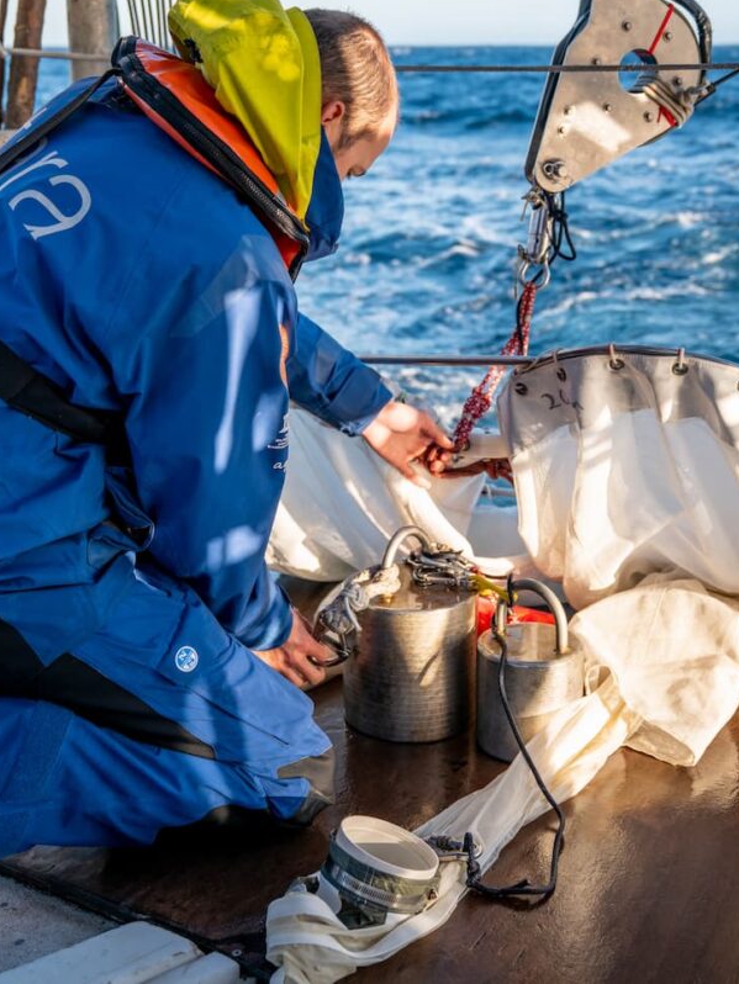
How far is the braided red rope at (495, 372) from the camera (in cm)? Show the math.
Endpoints: (537, 289), (456, 450)
True size ≈ 42.2 cm
Size in pixels = √((537 - 456)² + (450 - 289)²) = 180 px
Focal length ≈ 1240 px
Distance = focal length · true size / size in pixels = 1240 · 42.2 / 180 = 290.7 cm
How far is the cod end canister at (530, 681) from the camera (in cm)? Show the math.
Endpoints: (513, 580), (513, 760)
True size ≈ 34.0 cm
Size in pixels = 760 - 580 = 180 px
Distance = focal length · true size / size in pixels = 1240 · 34.0 / 180 = 234.2 cm
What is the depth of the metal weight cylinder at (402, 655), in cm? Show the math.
Endpoints: (404, 565), (404, 744)
True size ≈ 34.7 cm
Size in pixels = 744 - 565 = 179 px
Distance = focal length · true size / size in pixels = 1240 · 34.7 / 179 = 240.4 cm
